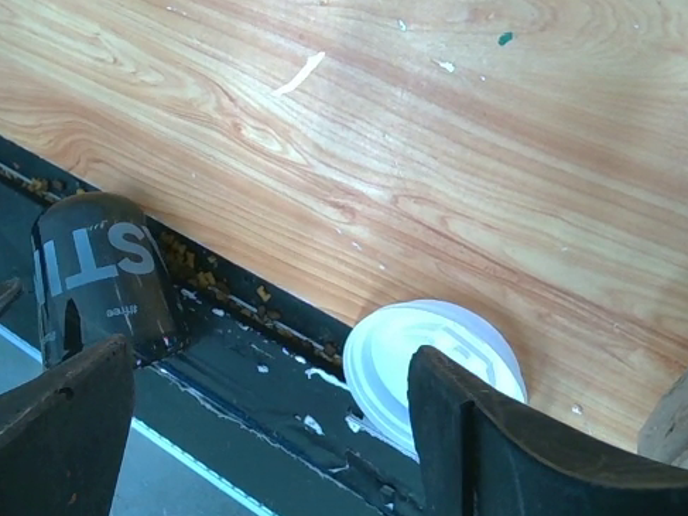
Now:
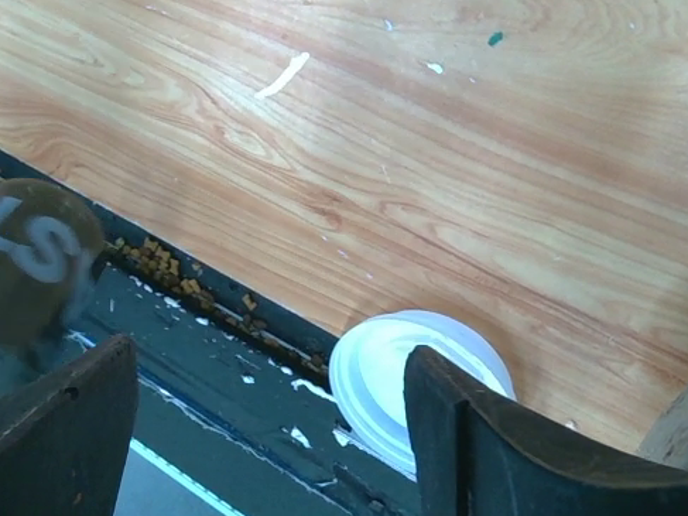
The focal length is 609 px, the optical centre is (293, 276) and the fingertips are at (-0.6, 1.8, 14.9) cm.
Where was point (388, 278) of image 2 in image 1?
[400, 269]
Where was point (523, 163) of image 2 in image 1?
[532, 157]
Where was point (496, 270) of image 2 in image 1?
[505, 261]
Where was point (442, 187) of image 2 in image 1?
[454, 181]
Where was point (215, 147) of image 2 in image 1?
[232, 143]
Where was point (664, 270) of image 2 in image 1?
[667, 260]
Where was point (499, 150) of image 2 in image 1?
[508, 145]
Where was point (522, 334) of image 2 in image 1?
[529, 322]
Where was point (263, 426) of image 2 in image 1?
[277, 414]
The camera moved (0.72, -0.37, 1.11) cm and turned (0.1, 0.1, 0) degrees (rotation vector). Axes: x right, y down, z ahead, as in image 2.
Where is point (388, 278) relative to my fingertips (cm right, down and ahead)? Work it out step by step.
Match in image 1: (400, 269)
Lens distortion: small
Corrected for the turn = (400, 269) rotated by (-0.1, -0.1, 0) degrees = (399, 270)
Shift in x = 399 - 388 = 11 px
Pixels from centre = 399 - 293 = 106 px
Depth = (focal length * move right - pixels from centre * move ahead) / shift = (609 * 0.72 - 106 * 1.11) / 11 = (438.48 - 117.66) / 11 = 320.82 / 11 = 29.2 cm
Right of the camera = (x - centre x) * depth / focal length = (388 - 293) * 29.2 / 609 = 4.6 cm
Down from the camera = (y - centre y) * depth / focal length = (278 - 276) * 29.2 / 609 = 0.1 cm
Offset = (right, down, depth) - fingertips = (4.6, 0.1, 29.2) - (-0.6, 1.8, 14.9) = (5.2, -1.7, 14.3) cm
Would the fingertips close on that exact spot? no
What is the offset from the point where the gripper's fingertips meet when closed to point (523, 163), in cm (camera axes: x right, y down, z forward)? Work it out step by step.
Match in image 1: (532, 157)
Lens distortion: small
Corrected for the turn = (532, 157) rotated by (-0.1, -0.1, 0) degrees = (531, 158)
Shift in x = 531 - 523 = 8 px, too small to triangulate
Depth ~ 24.0 cm
Right of the camera = (x - centre x) * depth / focal length = (523 - 293) * 24.0 / 609 = 9.1 cm
Down from the camera = (y - centre y) * depth / focal length = (163 - 276) * 24.0 / 609 = -4.5 cm
Offset = (right, down, depth) - fingertips = (9.1, -4.5, 24.0) - (-0.6, 1.8, 14.9) = (9.7, -6.3, 9.1) cm
Would the fingertips close on that exact spot? no
